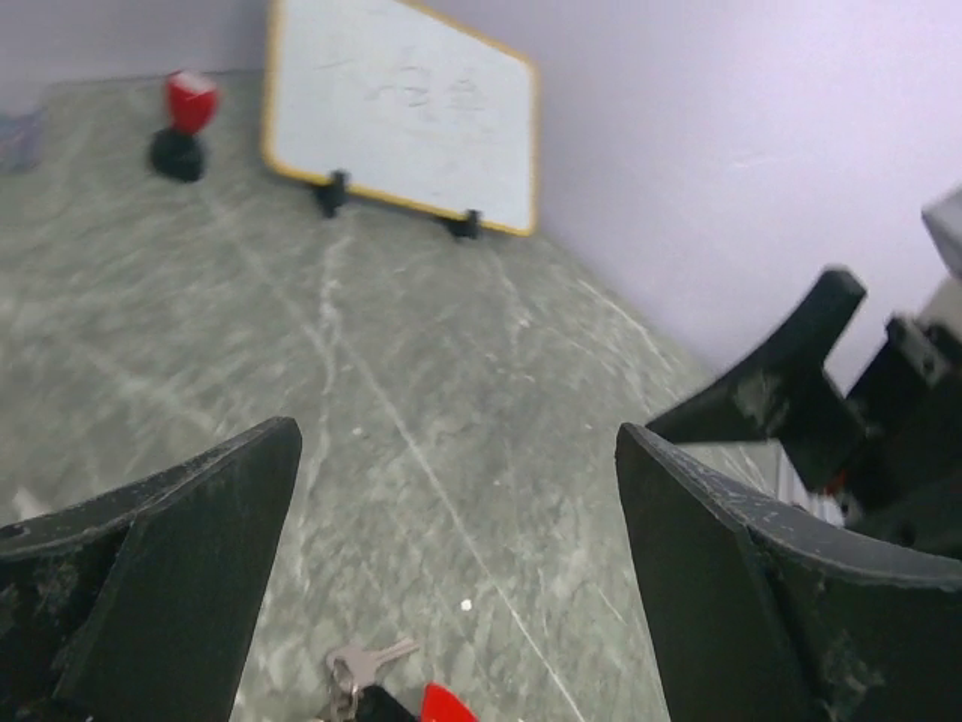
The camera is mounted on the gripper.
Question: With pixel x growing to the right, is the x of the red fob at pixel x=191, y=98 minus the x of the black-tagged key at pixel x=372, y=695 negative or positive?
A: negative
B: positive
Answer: A

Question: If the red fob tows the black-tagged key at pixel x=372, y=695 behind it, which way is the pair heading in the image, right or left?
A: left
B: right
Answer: A

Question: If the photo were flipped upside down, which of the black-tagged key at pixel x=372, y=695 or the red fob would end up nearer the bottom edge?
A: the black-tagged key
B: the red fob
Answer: B

